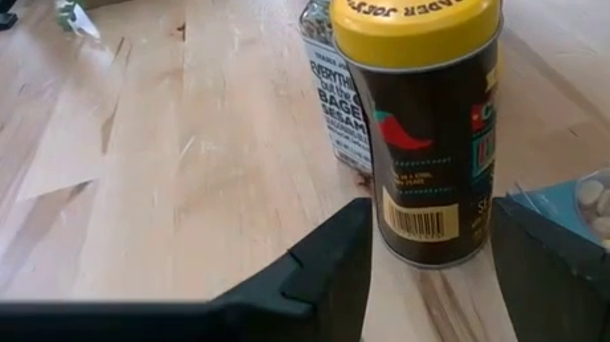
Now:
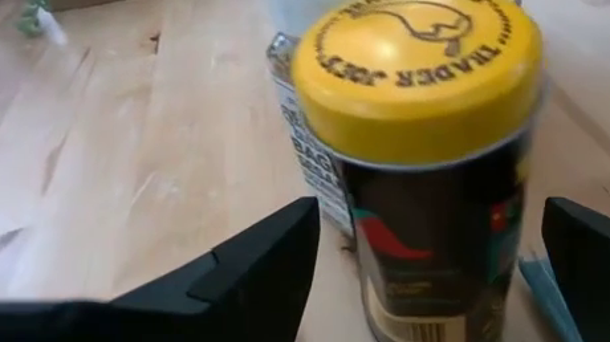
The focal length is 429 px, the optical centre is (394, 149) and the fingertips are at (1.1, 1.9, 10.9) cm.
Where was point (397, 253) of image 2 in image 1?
[405, 145]
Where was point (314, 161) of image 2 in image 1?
[337, 106]
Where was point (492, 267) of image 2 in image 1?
[475, 162]
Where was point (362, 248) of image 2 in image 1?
[378, 150]
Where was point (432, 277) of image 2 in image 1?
[432, 167]
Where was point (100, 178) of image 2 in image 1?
[149, 140]
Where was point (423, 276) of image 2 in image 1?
[425, 165]
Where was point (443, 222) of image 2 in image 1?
[438, 115]
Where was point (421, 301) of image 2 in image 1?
[424, 190]
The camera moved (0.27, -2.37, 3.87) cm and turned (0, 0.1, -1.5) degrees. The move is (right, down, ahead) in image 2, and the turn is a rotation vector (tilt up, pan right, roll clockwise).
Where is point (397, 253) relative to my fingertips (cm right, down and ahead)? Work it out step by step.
Same point in image 1: (405, 145)
Lens distortion: small
Without the rotation = (405, 145) rotated by (0, -0.1, 1.5) degrees = (404, 145)
Disparity in y = 145 - 253 = -108 px
Pixels from centre = 145 - 149 = -4 px
Depth = (focal length × move down - pixels from centre × move ahead) / disparity = (429 × (-2.37) - (-4) × 3.87) / (-108) = (-1016.73 - (-15.48)) / (-108) = -1001.25 / (-108) = 9.3 cm
Right of the camera = (x - centre x) × depth / focal length = (397 - 394) × 9.3 / 429 = 0.1 cm
Down from the camera = (y - centre y) × depth / focal length = (253 - 149) × 9.3 / 429 = 2.3 cm
From the fingertips = (right, down, depth) - fingertips = (0.1, 2.3, 9.3) - (1.1, 1.9, 10.9) = (-1.0, 0.4, -1.6) cm
Between the fingers? yes
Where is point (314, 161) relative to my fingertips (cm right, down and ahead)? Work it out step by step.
Same point in image 1: (337, 106)
Lens distortion: small
Without the rotation = (337, 106) rotated by (0, -0.1, 1.5) degrees = (337, 105)
Disparity in y = 105 - 161 = -56 px
Pixels from centre = 105 - 149 = -44 px
Depth = (focal length × move down - pixels from centre × move ahead) / disparity = (429 × (-2.37) - (-44) × 3.87) / (-56) = (-1016.73 - (-170.28)) / (-56) = -846.45 / (-56) = 15.1 cm
Right of the camera = (x - centre x) × depth / focal length = (314 - 394) × 15.1 / 429 = -2.8 cm
Down from the camera = (y - centre y) × depth / focal length = (161 - 149) × 15.1 / 429 = 0.4 cm
From the fingertips = (right, down, depth) - fingertips = (-2.8, 0.4, 15.1) - (1.1, 1.9, 10.9) = (-3.9, -1.5, 4.2) cm
Between the fingers? no
